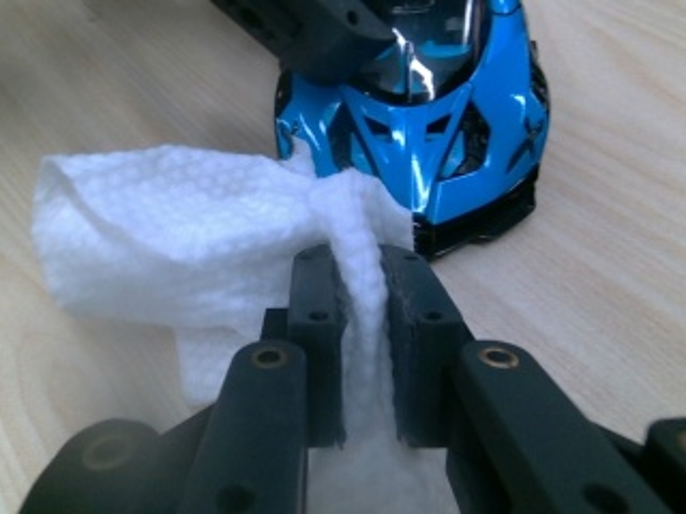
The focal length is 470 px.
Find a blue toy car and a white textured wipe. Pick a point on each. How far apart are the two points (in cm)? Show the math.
Blue toy car: pixel (410, 99), depth: about 11.3 cm
White textured wipe: pixel (174, 225), depth: about 9.6 cm
Offset in the image plane: about 6.1 cm
Depth offset = 11.3 - 9.6 = 1.7 cm
Total distance = sqrt(offset in the image plane^2 + depth offset^2) = sqrt(6.1^2 + 1.7^2) = 6.3 cm
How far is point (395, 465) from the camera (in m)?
0.080
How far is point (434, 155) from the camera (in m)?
0.109
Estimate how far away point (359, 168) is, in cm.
11.3
